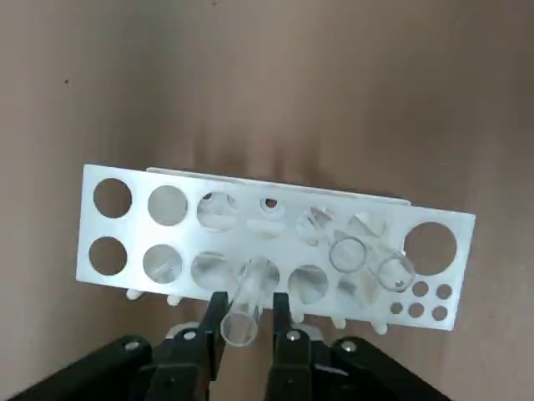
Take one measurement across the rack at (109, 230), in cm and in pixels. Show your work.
Physical size ~ 22.0 cm
Edge pixels: (80, 224), (463, 275)
Apparent size = sqrt((463 - 80)**2 + (275 - 224)**2) = 386 px
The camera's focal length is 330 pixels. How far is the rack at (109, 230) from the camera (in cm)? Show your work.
Distance from the camera = focal length * physical size / apparent size = 330 * 22.0 / 386 = 18.8 cm
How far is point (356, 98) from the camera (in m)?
0.27
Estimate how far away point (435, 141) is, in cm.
26.7
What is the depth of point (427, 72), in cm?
26.2
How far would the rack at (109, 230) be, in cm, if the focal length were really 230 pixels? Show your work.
Distance from the camera = focal length * physical size / apparent size = 230 * 22.0 / 386 = 13.1 cm
